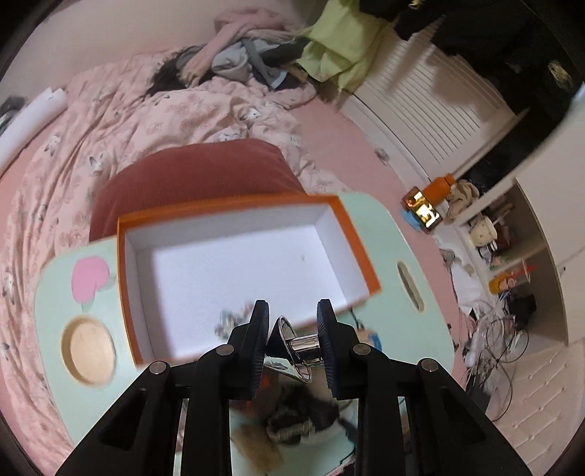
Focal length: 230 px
closer to viewer the point at (272, 413) vs the point at (414, 203) - the point at (272, 413)
farther object (the orange box at (360, 252) | the point at (257, 352)) - the orange box at (360, 252)
camera proximity the point at (323, 66) vs the point at (440, 86) - the point at (440, 86)
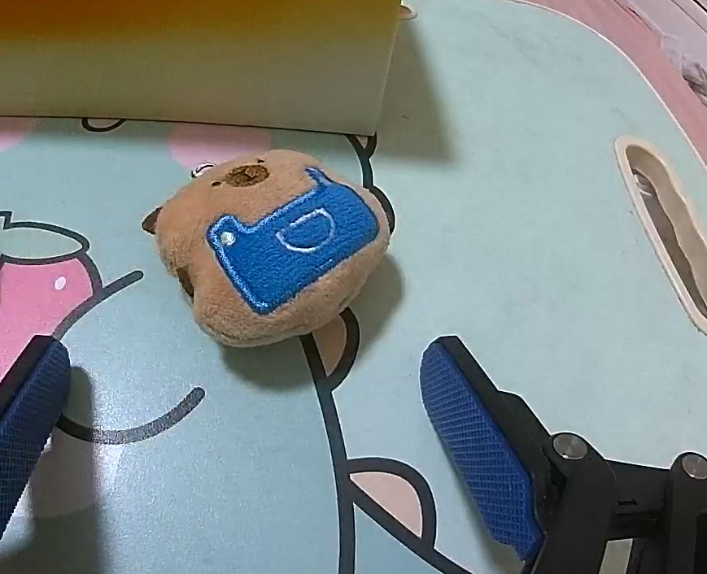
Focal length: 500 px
closer to viewer the mint cartoon-print table at (530, 122) vs the orange box at (115, 41) - the orange box
farther object (the plush at (274, 248) | the point at (576, 6)) - the point at (576, 6)
camera proximity the point at (216, 558) vs the point at (605, 202) - the point at (216, 558)
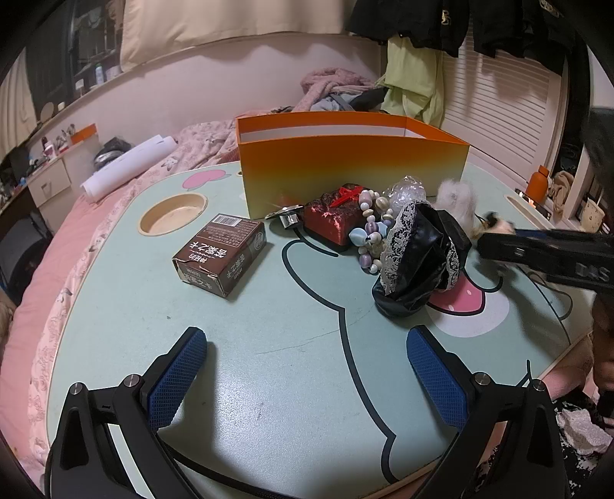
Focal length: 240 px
closer to viewer the point at (421, 442) vs the orange container at (353, 172) - the point at (421, 442)
farther object (the pale green table at (268, 364) | the point at (130, 117)) - the point at (130, 117)
camera proximity the point at (261, 95) vs the point at (490, 149) - the point at (490, 149)
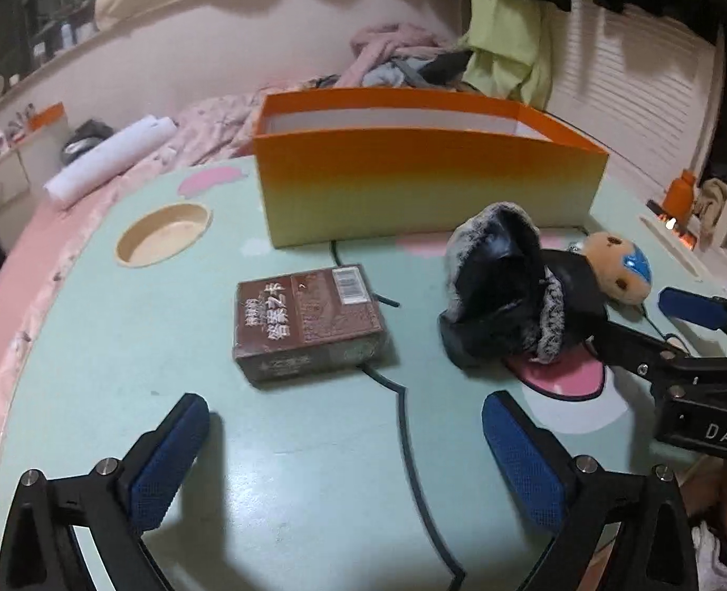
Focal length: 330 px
closer to viewer the orange container at (424, 192) vs the brown box at (308, 324) - the brown box
farther object (the point at (355, 353) | the point at (298, 228)) - the point at (298, 228)
camera proximity the point at (407, 107) vs the point at (112, 282) - the point at (112, 282)
